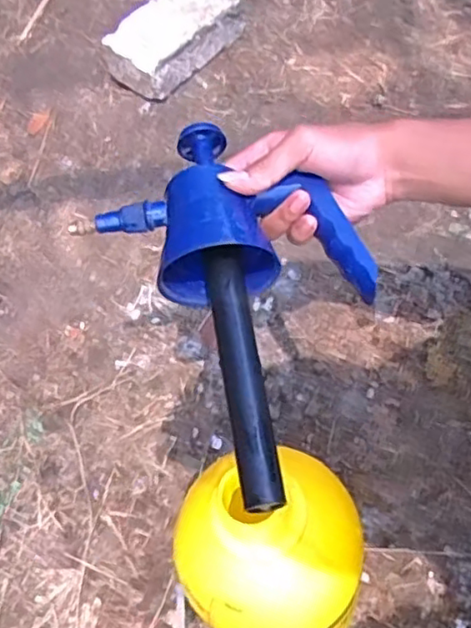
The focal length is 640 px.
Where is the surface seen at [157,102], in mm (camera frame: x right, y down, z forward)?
(-109, -293, 890)

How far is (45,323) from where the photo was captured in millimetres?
737

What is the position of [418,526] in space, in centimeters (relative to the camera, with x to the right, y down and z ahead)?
(16.4, 19.0, 57.1)

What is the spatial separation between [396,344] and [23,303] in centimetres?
42.5

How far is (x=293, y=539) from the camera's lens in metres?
0.384

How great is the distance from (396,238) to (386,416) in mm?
208

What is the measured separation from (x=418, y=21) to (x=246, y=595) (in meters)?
0.852

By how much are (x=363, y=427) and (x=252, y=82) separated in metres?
0.519

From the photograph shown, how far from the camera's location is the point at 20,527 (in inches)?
24.30

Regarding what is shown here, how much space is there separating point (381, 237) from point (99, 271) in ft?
1.086

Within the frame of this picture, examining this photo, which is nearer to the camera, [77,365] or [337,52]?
[77,365]

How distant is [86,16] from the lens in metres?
1.024

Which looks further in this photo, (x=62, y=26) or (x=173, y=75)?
(x=62, y=26)

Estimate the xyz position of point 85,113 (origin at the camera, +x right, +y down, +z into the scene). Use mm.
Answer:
(-211, -282, 904)

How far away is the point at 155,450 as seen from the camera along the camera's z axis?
2.122 ft

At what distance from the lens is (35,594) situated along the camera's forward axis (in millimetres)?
588

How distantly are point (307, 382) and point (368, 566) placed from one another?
0.188m

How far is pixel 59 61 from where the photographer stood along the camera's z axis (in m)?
0.966

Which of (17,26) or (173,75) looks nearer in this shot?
(173,75)

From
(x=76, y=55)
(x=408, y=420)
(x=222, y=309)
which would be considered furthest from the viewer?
(x=76, y=55)

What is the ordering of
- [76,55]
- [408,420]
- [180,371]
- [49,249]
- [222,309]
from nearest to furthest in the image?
[222,309] < [408,420] < [180,371] < [49,249] < [76,55]

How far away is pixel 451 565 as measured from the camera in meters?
0.546

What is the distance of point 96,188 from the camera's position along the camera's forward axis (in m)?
0.830
